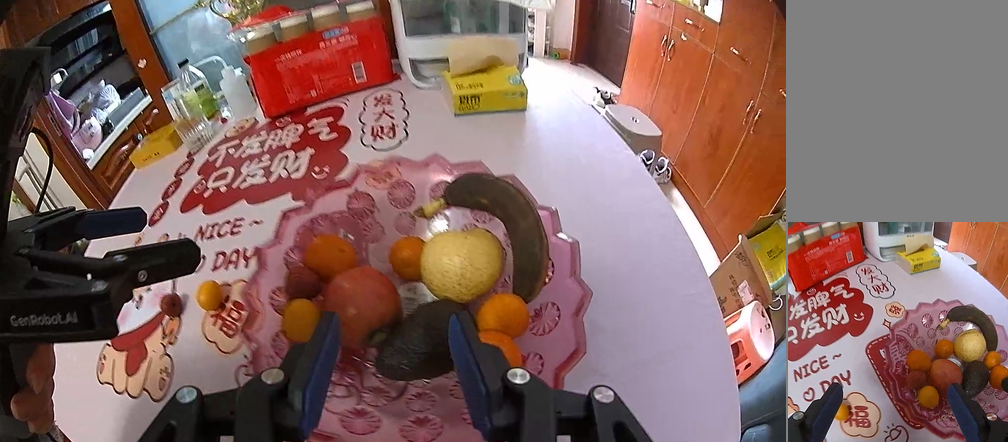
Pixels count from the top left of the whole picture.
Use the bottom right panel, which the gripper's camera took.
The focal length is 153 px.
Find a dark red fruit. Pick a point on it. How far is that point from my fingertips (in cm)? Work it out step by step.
Where the fingertips would meet: pixel (892, 384), depth ≈ 13.1 cm
Dark red fruit: pixel (916, 380), depth ≈ 23.1 cm
Ahead = object depth - fingertip depth = 23.1 - 13.1 = 10.0 cm
Right of the fingertips ≈ 3.7 cm
Down from the fingertips ≈ 2.0 cm
Distance = sqrt(ahead^2 + right^2 + down^2) = sqrt(10.0^2 + 3.7^2 + 2.0^2) = 10.8 cm
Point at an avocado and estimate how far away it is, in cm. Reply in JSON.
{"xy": [975, 378], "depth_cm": 23.7}
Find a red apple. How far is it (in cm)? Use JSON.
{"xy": [945, 375], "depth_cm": 23.2}
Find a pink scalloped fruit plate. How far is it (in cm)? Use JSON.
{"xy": [914, 325], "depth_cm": 30.2}
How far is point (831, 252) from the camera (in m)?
0.410
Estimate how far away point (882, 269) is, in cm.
49.3
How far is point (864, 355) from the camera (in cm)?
32.1
